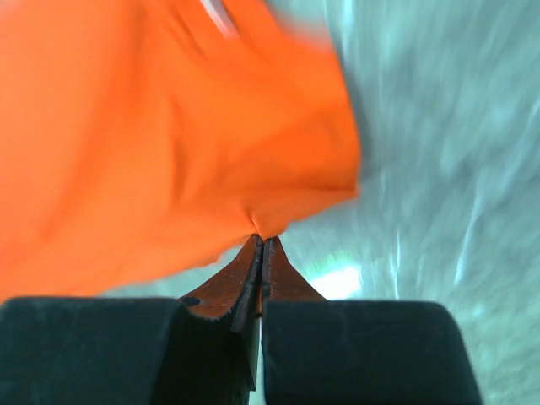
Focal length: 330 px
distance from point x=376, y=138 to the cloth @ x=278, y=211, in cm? 9.6
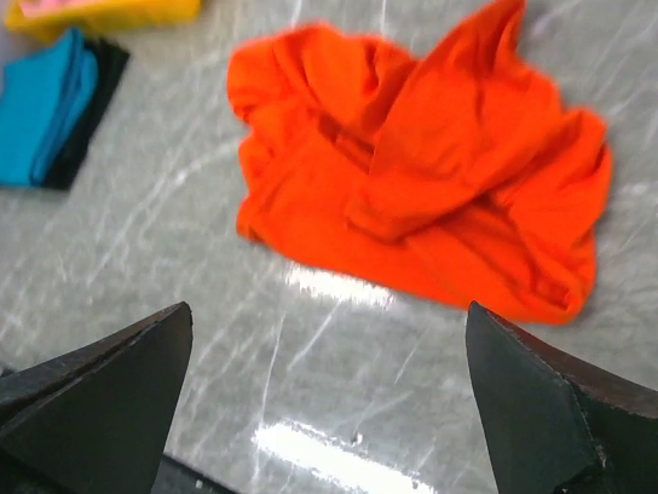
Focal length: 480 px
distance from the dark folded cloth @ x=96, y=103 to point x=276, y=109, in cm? 33.5
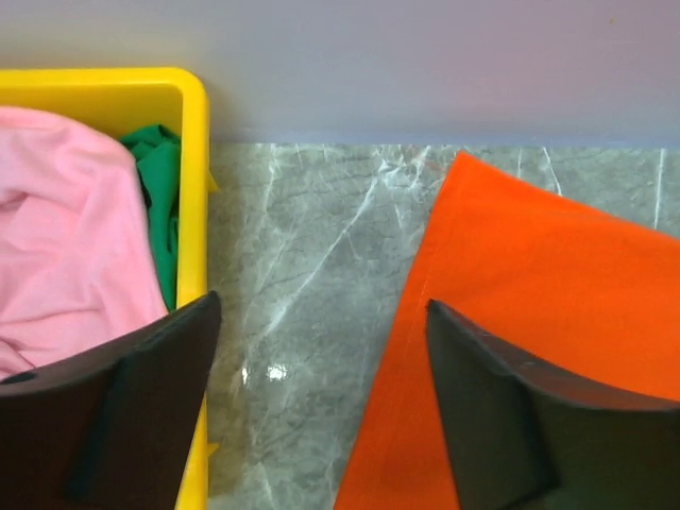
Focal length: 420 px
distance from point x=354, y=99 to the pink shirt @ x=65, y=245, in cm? 18.0
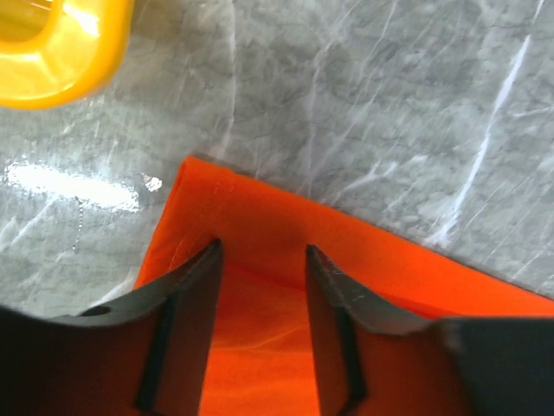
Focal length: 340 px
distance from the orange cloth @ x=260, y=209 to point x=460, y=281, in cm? 12.4
